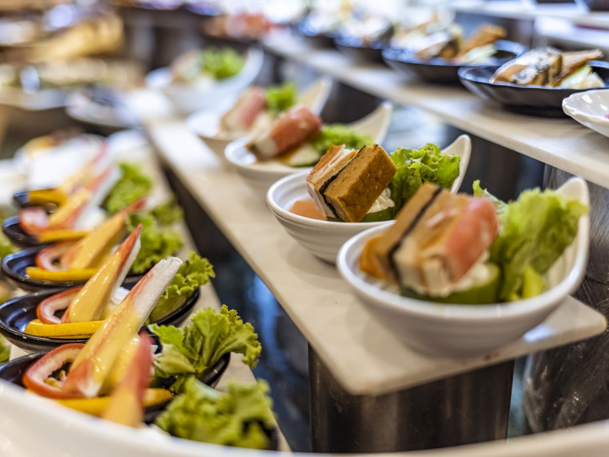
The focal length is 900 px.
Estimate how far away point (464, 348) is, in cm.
43.7
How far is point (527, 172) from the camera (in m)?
0.75
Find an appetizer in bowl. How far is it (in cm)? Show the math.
Position in the image: (471, 265)
Endpoints: (353, 291), (587, 238)
Apparent span = sqrt((587 - 353)**2 + (291 - 238)**2) = 240 px
Physical span ~ 11.7 cm
Depth = focal length * physical span / apparent span = 900 * 11.7 / 240 = 43.9 cm
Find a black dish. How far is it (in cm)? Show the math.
Position in the image: (442, 65)
Endpoints: (388, 65), (525, 49)
Apparent span = sqrt((525 - 388)**2 + (65 - 49)**2) = 138 px
Physical span ~ 11.8 cm
Depth = focal length * physical span / apparent span = 900 * 11.8 / 138 = 77.0 cm
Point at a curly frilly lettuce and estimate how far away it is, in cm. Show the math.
Position in the image: (220, 415)
Endpoints: (161, 414), (274, 418)
Apparent span = sqrt((274 - 161)**2 + (418 - 414)**2) = 113 px
Physical span ~ 5.6 cm
Depth = focal length * physical span / apparent span = 900 * 5.6 / 113 = 44.6 cm
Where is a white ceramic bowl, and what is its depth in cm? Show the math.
Position in the image: (468, 319)
Endpoints: (375, 313), (581, 278)
Apparent span = sqrt((581 - 375)**2 + (313 - 278)**2) = 209 px
Physical span ~ 10.0 cm
Depth = focal length * physical span / apparent span = 900 * 10.0 / 209 = 43.1 cm
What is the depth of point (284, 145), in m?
0.70
